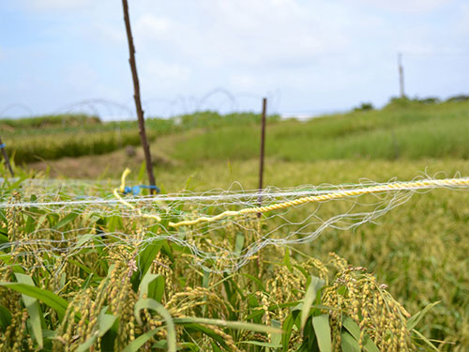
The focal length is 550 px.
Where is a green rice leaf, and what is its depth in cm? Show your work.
Location: (230, 325)
Edges: (173, 319), (282, 331)
Size in the image = √((282 - 173)² + (331 - 319)²) = 110 px
Real size ≈ 19.5 cm
Depth = focal length × real size / size in the image = 550 × 19.5 / 110 = 97.5 cm
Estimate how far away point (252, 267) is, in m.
1.461
